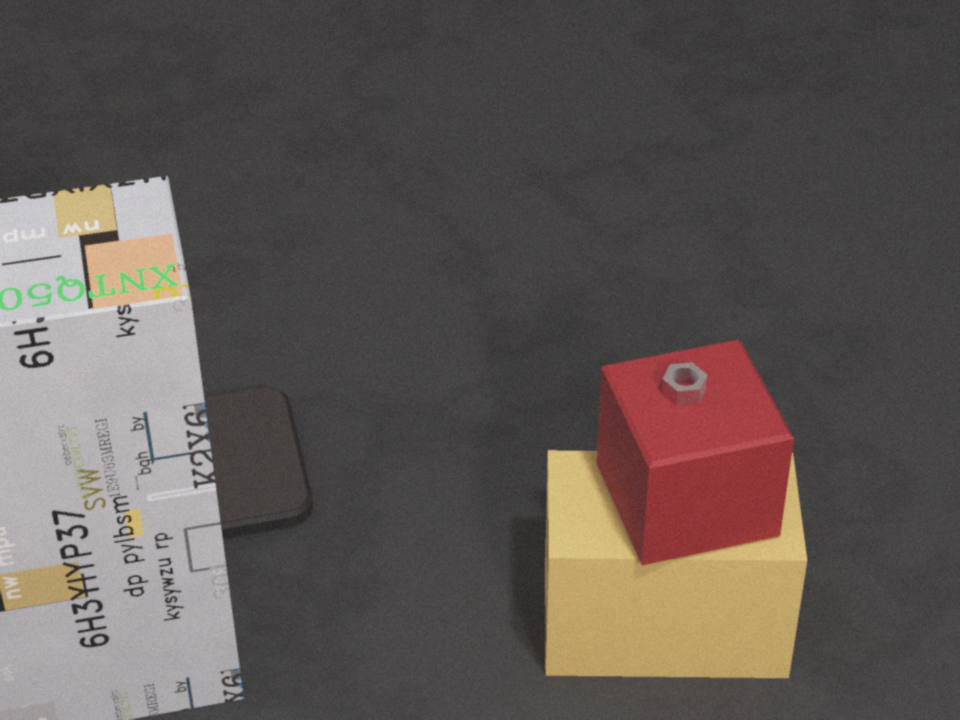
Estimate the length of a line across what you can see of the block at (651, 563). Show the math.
Actual span ≈ 8.7 cm
Opposite edges: (545, 563), (805, 565)
Span in pixels = √((805 − 545)² + (565 − 563)²) = 260 px
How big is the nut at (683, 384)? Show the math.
Actual span ≈ 1.4 cm
Opposite edges: (662, 384), (705, 384)
Span in pixels = 705 − 662 = 43 px
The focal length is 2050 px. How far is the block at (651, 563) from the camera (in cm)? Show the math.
Distance from the camera = focal length × actual span ÷ span in pixels = 2050 × 8.7 ÷ 260 = 68.6 cm
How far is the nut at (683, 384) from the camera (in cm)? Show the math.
Distance from the camera = focal length × actual span ÷ span in pixels = 2050 × 1.4 ÷ 43 = 66.7 cm
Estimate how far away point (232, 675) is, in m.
0.712
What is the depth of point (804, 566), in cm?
68.9
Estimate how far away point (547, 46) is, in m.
1.020
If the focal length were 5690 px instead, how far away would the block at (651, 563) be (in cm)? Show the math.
Distance from the camera = focal length × actual span ÷ span in pixels = 5690 × 8.7 ÷ 260 = 190.4 cm
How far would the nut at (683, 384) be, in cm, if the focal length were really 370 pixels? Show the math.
Distance from the camera = focal length × actual span ÷ span in pixels = 370 × 1.4 ÷ 43 = 12.0 cm
